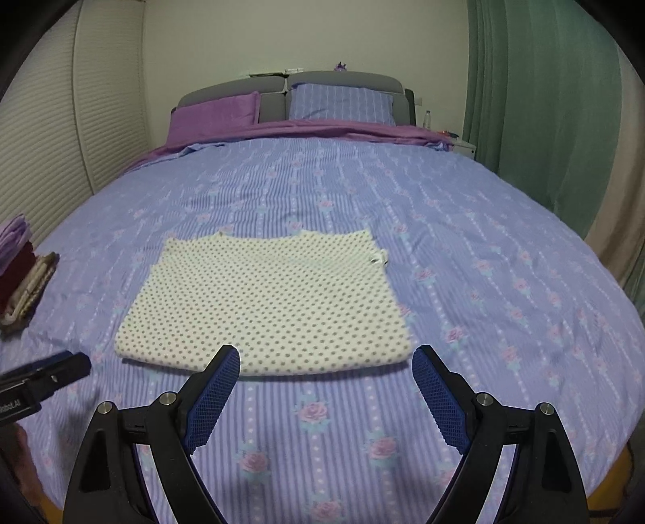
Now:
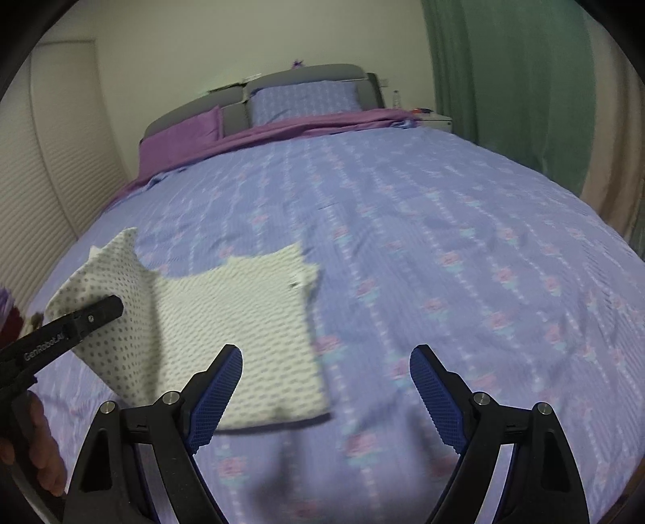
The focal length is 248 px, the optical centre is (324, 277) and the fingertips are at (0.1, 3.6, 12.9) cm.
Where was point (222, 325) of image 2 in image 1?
[306, 283]
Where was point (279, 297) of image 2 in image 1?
[363, 267]
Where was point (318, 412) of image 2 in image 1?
[405, 357]
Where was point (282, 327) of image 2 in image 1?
[372, 289]
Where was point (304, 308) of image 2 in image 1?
[386, 278]
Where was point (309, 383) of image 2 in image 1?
[399, 332]
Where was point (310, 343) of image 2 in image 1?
[396, 304]
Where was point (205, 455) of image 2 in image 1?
[285, 401]
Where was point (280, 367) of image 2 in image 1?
[374, 319]
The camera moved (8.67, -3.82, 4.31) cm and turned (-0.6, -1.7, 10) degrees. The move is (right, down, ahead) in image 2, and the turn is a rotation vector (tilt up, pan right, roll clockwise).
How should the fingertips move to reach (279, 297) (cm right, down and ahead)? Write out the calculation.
Match in image 1: (363, 267)
Lens distortion: small
Without the rotation = (363, 267) rotated by (0.6, 1.7, -10) degrees = (368, 257)
Parallax in x = 368 − 279 = 89 px
Pixels from centre = 368 − 324 = 44 px
Depth = (focal length × move right − pixels from centre × move ahead) / parallax = (248 × 8.67 − 44 × 4.31) / 89 = (2150.16 − 189.64) / 89 = 1960.52 / 89 = 22.0 cm
Right of the camera = (x − centre x) × depth / focal length = (279 − 324) × 22.0 / 248 = -4.0 cm
Down from the camera = (y − centre y) × depth / focal length = (297 − 277) × 22.0 / 248 = 1.8 cm
From the fingertips = (right, down, depth) − fingertips = (-4.0, 1.8, 22.0) − (0.1, 3.6, 12.9) = (-4.1, -1.8, 9.1) cm
Between the fingers? no
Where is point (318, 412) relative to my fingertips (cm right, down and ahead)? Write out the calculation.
Match in image 1: (405, 357)
Lens distortion: too large to triangulate
Depth by eye ≈ 15.0 cm
Right of the camera ≈ -0.4 cm
Down from the camera ≈ 9.2 cm
From the fingertips = (right, down, depth) − fingertips = (-0.4, 9.2, 15.0) − (0.1, 3.6, 12.9) = (-0.5, 5.6, 2.1) cm
Between the fingers? no
